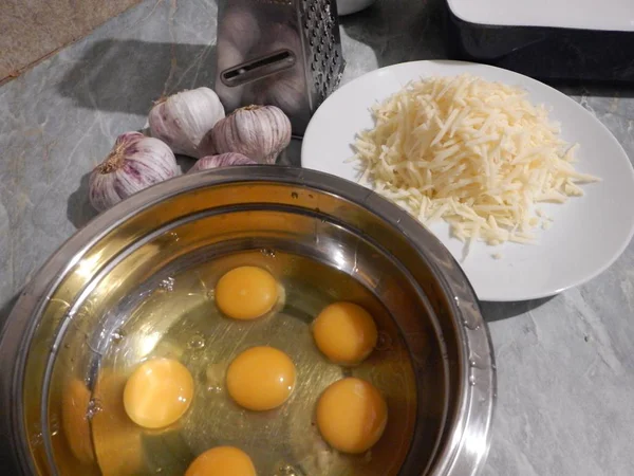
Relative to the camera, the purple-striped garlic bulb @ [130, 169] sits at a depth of 49.9 cm.
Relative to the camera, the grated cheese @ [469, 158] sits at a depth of 48.8 cm.
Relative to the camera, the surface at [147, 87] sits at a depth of 61.6 cm.
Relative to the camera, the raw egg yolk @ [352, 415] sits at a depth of 42.6 cm.
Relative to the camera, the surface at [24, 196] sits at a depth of 56.1 cm.
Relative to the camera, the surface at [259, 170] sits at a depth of 45.0 cm.
